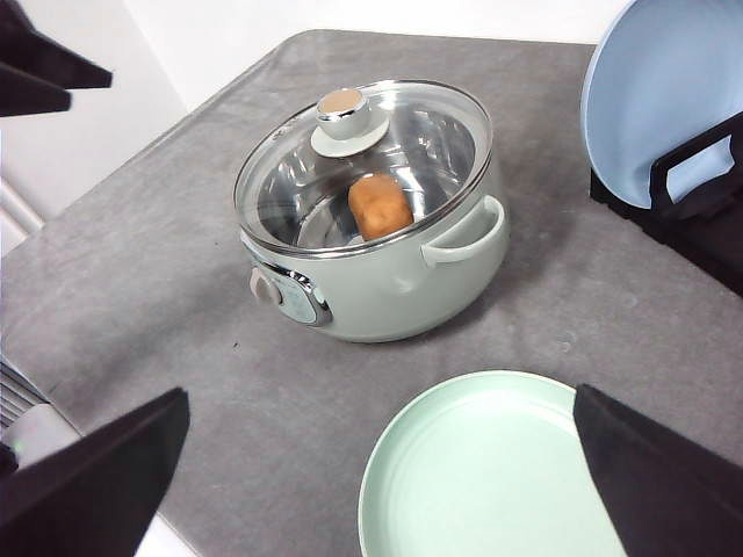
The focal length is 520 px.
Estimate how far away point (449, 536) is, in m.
0.366
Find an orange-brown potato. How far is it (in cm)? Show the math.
Position in the image: (377, 202)
Endpoints: (353, 215), (403, 194)
Size in the image = sqrt((403 - 353)^2 + (215 - 194)^2) = 54 px
Actual size ≈ 5.2 cm
Depth = focal length * actual size / size in the image = 520 * 5.2 / 54 = 50.1 cm
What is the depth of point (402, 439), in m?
0.411
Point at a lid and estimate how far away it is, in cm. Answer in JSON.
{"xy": [419, 132], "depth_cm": 53.2}
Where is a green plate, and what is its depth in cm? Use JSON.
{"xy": [476, 472], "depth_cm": 38.9}
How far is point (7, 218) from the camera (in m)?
1.369
